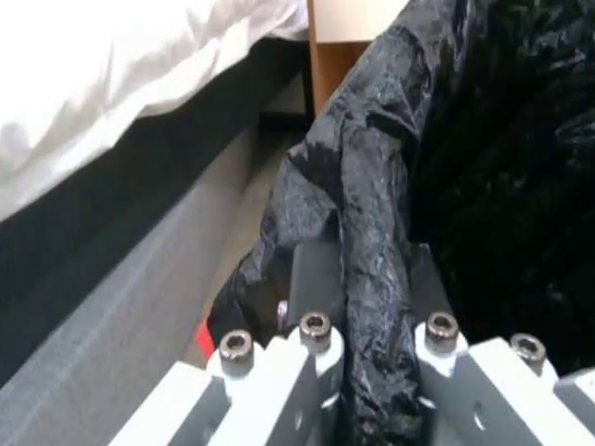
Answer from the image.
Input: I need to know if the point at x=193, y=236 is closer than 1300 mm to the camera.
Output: Yes.
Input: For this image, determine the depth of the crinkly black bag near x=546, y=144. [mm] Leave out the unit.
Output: 166
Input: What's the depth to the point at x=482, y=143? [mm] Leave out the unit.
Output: 165
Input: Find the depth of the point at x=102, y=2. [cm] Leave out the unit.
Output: 36.2
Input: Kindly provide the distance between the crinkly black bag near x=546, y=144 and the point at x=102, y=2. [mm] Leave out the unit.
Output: 366
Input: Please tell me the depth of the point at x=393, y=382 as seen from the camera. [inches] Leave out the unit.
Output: 3.5
